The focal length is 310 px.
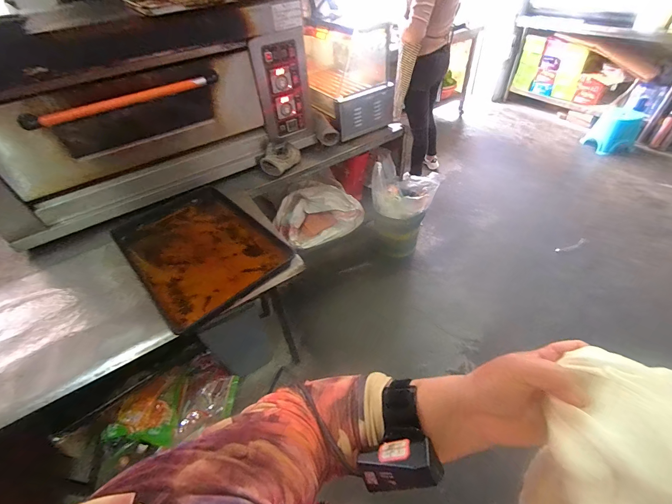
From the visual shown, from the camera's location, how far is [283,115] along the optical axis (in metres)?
1.445

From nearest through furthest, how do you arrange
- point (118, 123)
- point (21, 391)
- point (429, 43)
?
point (21, 391) < point (118, 123) < point (429, 43)

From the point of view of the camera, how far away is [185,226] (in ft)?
3.839

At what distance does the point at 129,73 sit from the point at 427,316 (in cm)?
184.9

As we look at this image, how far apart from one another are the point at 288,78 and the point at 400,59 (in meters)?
0.920

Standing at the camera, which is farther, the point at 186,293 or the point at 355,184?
the point at 355,184

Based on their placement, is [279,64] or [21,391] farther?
[279,64]

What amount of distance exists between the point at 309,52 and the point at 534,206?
182.5 centimetres

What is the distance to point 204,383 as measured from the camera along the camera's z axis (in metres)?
1.431

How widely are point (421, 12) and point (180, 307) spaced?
183.6cm

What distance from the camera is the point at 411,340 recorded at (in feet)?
6.339

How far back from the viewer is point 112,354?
0.813 m

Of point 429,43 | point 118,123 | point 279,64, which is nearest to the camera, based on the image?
point 118,123

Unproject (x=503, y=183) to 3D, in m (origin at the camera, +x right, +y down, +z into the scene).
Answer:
(1.378, -0.565, 2.528)

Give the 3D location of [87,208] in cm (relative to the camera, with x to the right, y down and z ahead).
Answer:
(-96.4, -16.9, 119.4)

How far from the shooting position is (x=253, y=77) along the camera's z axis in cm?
130.1

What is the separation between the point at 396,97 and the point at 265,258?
1.567m

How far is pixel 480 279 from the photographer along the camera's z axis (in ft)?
6.095

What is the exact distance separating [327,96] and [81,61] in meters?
0.973

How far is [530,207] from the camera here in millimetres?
2193

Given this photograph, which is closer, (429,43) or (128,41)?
(128,41)

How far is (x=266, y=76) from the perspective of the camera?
1.319 metres

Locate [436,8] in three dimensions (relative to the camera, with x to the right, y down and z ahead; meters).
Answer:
(0.529, -1.273, 1.613)
